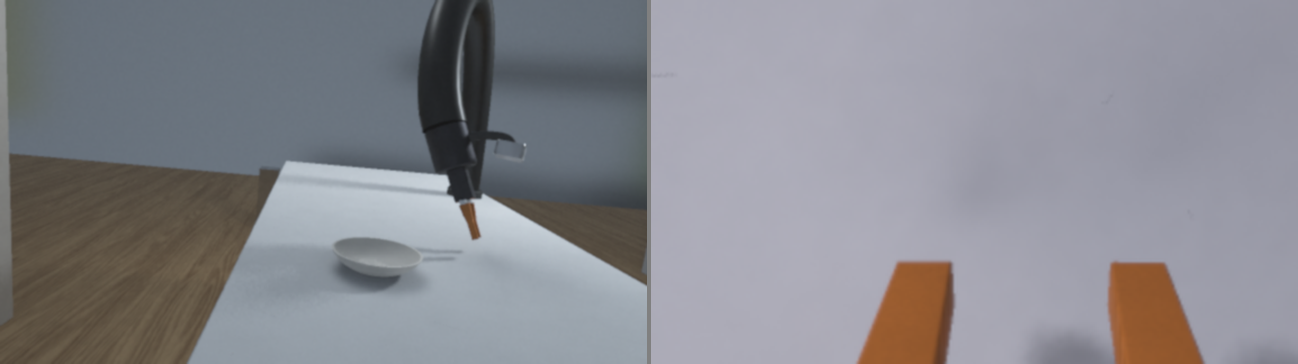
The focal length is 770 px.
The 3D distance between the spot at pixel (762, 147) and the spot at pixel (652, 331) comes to 4 centimeters.
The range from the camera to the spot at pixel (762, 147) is 14 centimeters.
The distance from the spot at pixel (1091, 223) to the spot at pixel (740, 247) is 7 centimeters.
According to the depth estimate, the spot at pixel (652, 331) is 15 centimeters from the camera.
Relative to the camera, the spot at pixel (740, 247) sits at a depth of 15 centimeters.
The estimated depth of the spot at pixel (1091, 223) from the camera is 15 centimeters.
